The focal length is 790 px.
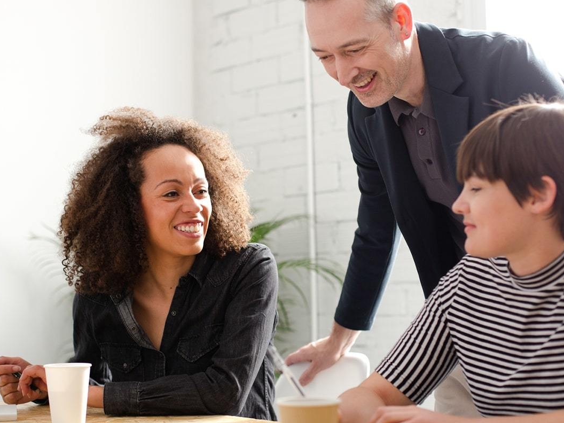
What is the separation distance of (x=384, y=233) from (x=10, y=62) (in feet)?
6.10

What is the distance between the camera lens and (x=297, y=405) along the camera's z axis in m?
0.96

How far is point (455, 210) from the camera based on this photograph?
113 centimetres

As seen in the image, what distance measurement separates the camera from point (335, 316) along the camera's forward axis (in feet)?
6.57

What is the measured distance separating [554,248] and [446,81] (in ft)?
2.27

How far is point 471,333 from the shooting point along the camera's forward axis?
1.19 metres

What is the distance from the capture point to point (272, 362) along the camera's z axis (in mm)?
1962

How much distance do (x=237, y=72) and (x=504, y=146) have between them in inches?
112

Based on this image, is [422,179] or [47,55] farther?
[47,55]

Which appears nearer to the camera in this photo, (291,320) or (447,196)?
(447,196)

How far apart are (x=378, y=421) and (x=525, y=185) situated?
1.23 feet

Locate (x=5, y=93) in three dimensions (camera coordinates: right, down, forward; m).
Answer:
(-1.09, -0.46, 3.10)

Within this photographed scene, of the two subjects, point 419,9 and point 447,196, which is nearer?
point 447,196

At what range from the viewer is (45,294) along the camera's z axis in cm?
317

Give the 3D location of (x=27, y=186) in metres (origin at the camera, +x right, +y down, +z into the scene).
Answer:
(-1.02, -0.10, 3.14)

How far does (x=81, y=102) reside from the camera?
11.2ft

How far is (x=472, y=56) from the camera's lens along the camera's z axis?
1.70 m

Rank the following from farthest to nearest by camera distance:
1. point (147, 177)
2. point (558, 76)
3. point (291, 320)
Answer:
point (291, 320) → point (147, 177) → point (558, 76)

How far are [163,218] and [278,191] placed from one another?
1737 millimetres

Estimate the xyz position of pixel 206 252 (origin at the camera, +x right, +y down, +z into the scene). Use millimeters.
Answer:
(-183, 100, 1918)

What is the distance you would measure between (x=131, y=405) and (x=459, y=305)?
683 mm

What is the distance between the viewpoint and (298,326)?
3.49 m

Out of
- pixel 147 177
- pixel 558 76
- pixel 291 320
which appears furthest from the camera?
pixel 291 320
